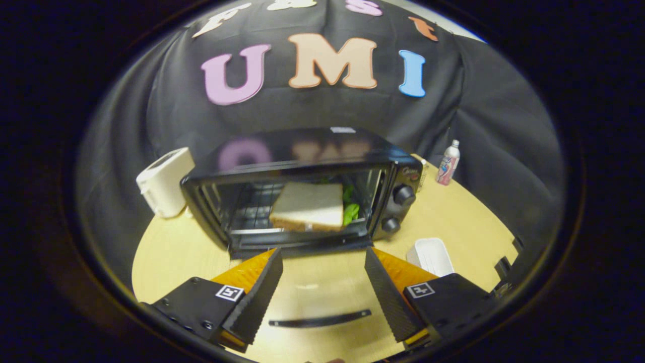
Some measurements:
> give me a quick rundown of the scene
A black toaster oven with bread and something leafy green inside sits on a light wood-look table, with a few white items and a small bottle around it. Two gripper fingers reach in from the bottom, and colourful letters hang on a dark cloth behind.
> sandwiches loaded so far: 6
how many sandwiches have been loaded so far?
6 sandwiches have been loaded so far.
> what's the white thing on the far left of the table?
Looks like a white mug.
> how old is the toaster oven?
Can't tell from a photo.
> Which of the black toaster oven at (x=302, y=156) and the point at (x=431, y=254) is the camera farther from?
the point at (x=431, y=254)
